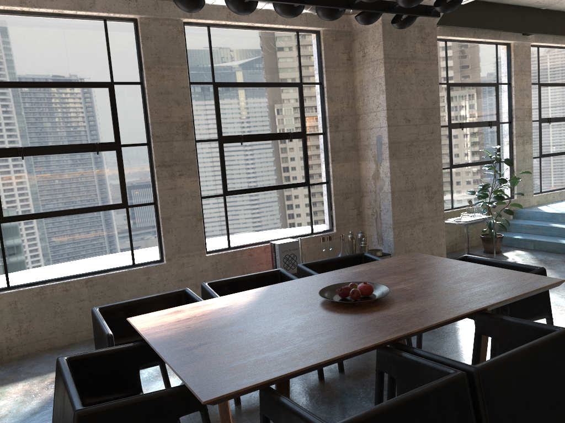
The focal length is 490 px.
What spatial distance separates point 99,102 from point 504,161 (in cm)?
541

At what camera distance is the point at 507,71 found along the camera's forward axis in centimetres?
793

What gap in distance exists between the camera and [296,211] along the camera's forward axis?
239 inches

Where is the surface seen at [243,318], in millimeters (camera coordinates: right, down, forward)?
(-227, 615, 2818)

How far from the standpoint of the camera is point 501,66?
7847 mm

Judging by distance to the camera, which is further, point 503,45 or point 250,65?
point 503,45

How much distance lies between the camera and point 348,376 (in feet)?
11.9

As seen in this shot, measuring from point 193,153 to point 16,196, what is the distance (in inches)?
68.8

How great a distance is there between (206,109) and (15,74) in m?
1.86

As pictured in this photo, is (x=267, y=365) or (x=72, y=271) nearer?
(x=267, y=365)

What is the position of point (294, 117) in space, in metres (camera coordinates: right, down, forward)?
(0.15, -1.16, 5.98)

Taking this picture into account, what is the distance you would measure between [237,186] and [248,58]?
1480mm

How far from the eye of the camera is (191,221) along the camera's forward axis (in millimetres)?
5325

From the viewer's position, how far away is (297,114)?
6.00 meters

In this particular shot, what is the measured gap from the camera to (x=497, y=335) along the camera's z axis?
8.77 feet

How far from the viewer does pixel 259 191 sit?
5789mm

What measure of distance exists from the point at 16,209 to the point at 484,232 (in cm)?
621

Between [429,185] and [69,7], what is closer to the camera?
[69,7]

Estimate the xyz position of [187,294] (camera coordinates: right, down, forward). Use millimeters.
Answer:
(-700, 611, 3601)

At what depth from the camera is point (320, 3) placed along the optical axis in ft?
9.15

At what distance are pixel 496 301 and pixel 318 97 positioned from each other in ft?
13.0

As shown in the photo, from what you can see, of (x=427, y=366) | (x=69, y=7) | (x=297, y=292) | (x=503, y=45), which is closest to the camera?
(x=427, y=366)

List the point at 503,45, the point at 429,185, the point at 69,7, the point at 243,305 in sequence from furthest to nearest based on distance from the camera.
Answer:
1. the point at 503,45
2. the point at 429,185
3. the point at 69,7
4. the point at 243,305
